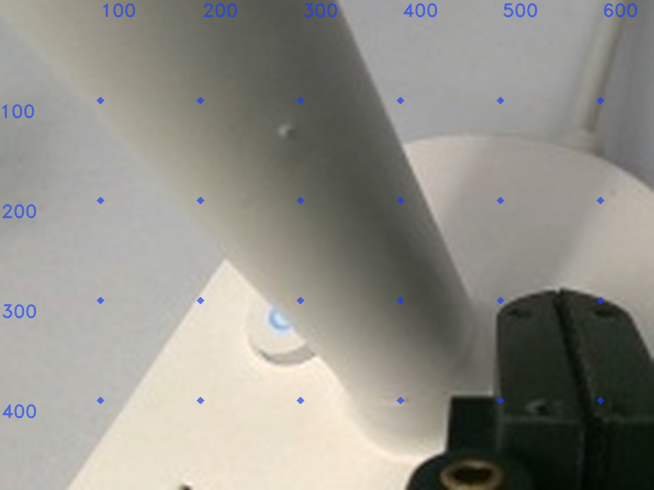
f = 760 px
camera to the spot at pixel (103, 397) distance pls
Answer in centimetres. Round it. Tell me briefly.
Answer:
I'd estimate 19 centimeters.
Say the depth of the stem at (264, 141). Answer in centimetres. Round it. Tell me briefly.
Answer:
Maybe 6 centimeters.
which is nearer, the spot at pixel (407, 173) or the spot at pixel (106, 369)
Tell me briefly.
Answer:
The spot at pixel (407, 173) is nearer.
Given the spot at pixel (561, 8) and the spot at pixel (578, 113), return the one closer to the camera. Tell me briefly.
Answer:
The spot at pixel (578, 113) sits closer.
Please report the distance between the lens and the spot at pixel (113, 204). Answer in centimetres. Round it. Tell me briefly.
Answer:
22 centimeters from the camera.
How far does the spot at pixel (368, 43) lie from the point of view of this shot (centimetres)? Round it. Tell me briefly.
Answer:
22 centimeters or so.
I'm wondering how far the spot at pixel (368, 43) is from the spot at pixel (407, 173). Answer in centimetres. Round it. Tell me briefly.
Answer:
Somewhere around 15 centimeters.
